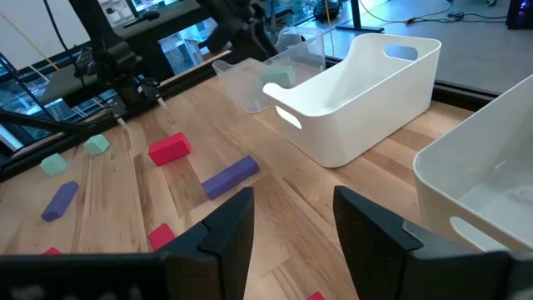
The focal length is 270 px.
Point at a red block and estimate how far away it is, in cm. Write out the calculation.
Location: (171, 148)
Edge pixels: (151, 157), (187, 141)
Size in the image = √((187 - 151)² + (157 - 141)²) = 39 px
Physical size ≈ 6.5 cm
Distance = focal length × physical size / size in the image = 270 × 6.5 / 39 = 45.0 cm
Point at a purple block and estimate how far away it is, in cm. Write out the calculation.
Location: (243, 169)
Edge pixels: (205, 192), (256, 161)
Size in the image = √((256 - 205)² + (192 - 161)²) = 60 px
Physical size ≈ 7.6 cm
Distance = focal length × physical size / size in the image = 270 × 7.6 / 60 = 34.2 cm
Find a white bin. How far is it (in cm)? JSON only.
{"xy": [360, 100], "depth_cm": 27.6}
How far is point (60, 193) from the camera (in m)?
0.46
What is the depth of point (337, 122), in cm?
27.7
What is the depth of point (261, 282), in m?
0.24
